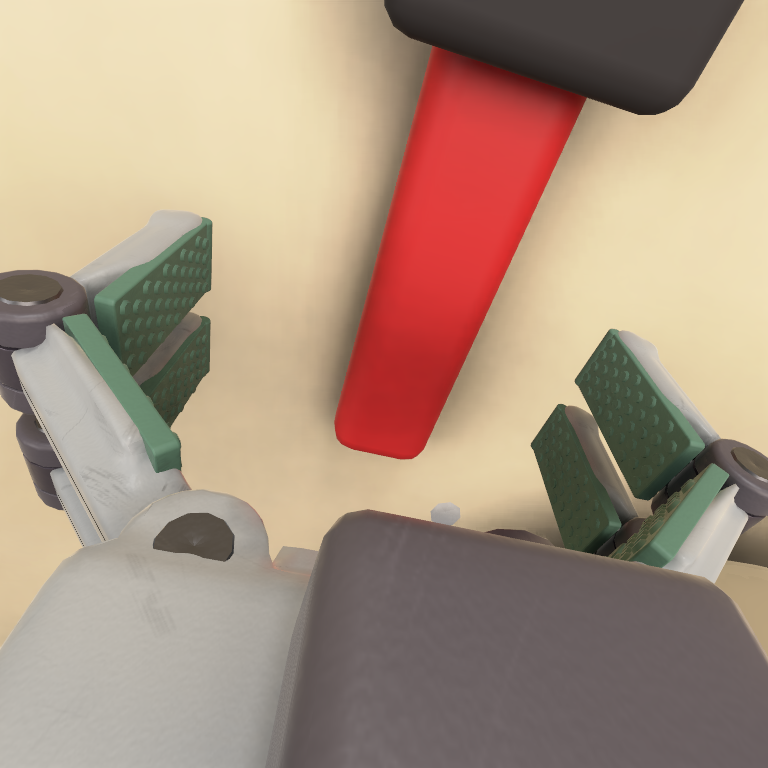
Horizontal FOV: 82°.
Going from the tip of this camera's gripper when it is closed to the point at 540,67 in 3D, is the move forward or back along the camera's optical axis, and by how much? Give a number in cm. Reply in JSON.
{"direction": "back", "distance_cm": 3.6}

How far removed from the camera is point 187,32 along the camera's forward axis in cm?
13.3

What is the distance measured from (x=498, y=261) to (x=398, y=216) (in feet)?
0.117

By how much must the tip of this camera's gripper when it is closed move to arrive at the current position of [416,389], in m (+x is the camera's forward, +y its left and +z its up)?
(0.042, -0.009, -0.013)

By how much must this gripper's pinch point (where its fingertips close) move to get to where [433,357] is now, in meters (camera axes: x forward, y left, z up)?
(0.032, -0.015, -0.001)

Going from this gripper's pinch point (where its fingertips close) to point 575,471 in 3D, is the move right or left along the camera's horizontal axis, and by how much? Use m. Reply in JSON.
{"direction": "right", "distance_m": 0.051}

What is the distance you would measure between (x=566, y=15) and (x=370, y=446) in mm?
157

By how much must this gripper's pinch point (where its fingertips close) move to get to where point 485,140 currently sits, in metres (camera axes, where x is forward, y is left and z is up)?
(-0.013, -0.024, 0.057)

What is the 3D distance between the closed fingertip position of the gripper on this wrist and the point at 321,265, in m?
0.062

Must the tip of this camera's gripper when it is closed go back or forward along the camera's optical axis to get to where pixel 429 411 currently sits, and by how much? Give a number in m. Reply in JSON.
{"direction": "forward", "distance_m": 0.050}

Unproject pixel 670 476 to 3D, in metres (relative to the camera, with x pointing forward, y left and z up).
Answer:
(0.098, -0.064, -0.021)

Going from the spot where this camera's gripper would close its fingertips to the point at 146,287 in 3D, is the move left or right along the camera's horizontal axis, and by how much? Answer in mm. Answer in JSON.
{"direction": "left", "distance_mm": 51}

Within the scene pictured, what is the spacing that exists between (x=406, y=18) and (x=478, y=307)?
0.084 meters

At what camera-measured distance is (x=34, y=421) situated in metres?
0.088

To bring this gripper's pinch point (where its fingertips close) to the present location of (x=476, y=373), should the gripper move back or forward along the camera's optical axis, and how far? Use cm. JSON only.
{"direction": "forward", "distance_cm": 7.1}

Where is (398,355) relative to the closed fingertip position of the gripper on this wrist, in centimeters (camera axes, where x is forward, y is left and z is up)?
(3.2, -0.1, 0.0)

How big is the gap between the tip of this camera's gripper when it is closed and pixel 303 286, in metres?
0.067

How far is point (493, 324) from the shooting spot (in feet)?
0.623

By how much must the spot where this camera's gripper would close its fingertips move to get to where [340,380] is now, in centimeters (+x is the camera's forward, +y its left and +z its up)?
(7.7, 2.5, -0.9)

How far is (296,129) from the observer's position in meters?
0.147
